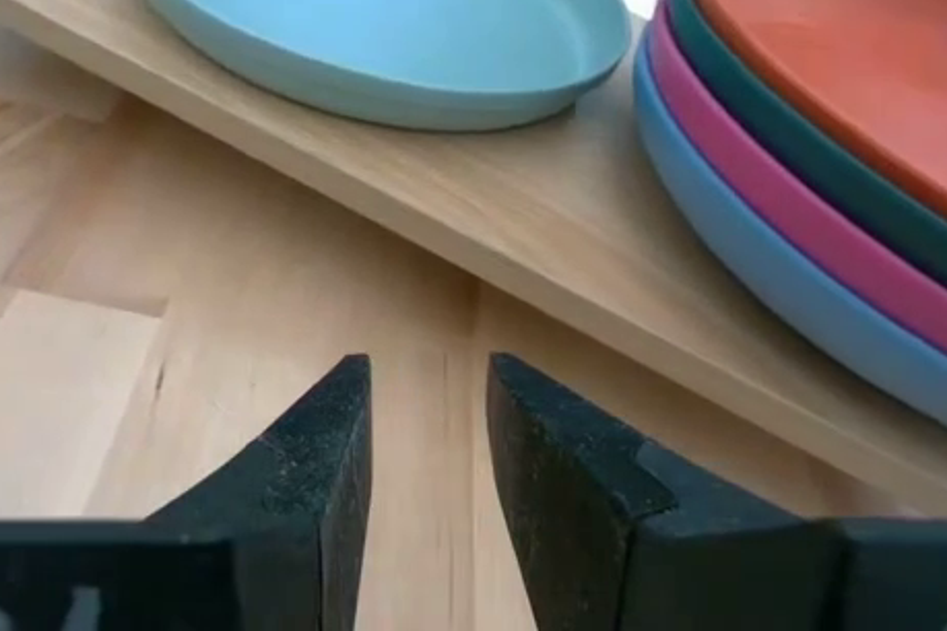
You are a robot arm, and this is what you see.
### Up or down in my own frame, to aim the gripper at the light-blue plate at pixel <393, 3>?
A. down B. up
B

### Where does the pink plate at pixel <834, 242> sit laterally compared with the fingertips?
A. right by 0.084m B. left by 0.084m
A

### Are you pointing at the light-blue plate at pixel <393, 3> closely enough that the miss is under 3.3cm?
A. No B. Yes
A

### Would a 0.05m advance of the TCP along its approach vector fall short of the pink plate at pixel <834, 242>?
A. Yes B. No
B

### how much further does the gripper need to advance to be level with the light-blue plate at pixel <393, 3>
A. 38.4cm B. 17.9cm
B

